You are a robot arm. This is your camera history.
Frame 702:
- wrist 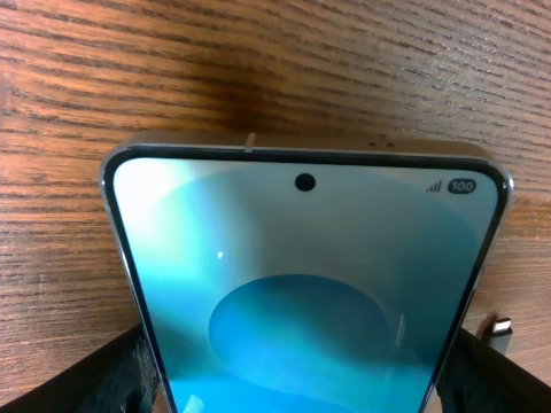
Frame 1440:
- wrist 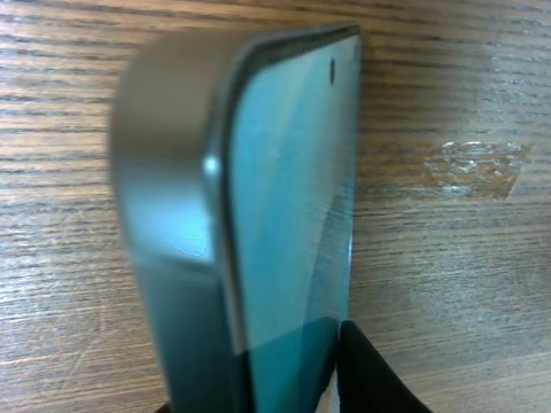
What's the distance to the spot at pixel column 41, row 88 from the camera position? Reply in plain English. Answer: By my estimate, the spot at pixel column 41, row 88 is 75mm from the camera.
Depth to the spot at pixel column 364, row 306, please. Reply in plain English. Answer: The camera sees the spot at pixel column 364, row 306 at a depth of 117mm.
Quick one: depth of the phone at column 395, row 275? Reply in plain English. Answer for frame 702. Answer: The distance between the lens and the phone at column 395, row 275 is 68mm.
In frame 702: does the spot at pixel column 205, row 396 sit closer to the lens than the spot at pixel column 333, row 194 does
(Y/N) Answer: N
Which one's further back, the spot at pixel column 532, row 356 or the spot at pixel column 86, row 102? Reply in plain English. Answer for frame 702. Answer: Of the spot at pixel column 532, row 356 and the spot at pixel column 86, row 102, the one farther from the camera is the spot at pixel column 532, row 356.
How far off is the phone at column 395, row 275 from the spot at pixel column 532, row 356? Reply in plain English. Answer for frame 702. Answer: The distance of the spot at pixel column 532, row 356 from the phone at column 395, row 275 is about 196mm.
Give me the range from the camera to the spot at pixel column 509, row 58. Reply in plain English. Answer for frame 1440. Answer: The spot at pixel column 509, row 58 has a depth from the camera of 89mm.
